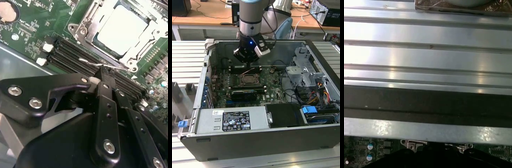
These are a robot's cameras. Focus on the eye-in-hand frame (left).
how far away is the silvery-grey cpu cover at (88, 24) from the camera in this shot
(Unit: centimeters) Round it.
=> The distance between the lens and the silvery-grey cpu cover at (88, 24) is 16 cm.
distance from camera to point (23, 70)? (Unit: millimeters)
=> The camera sees point (23, 70) at a depth of 173 mm.
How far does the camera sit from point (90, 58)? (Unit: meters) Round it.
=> Relative to the camera, point (90, 58) sits at a depth of 0.18 m.
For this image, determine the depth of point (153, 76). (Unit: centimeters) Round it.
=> Looking through the camera, point (153, 76) is about 19 cm away.
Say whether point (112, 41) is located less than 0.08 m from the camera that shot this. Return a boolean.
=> false
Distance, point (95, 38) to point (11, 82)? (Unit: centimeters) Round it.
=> The direct distance between point (95, 38) and point (11, 82) works out to 12 cm.
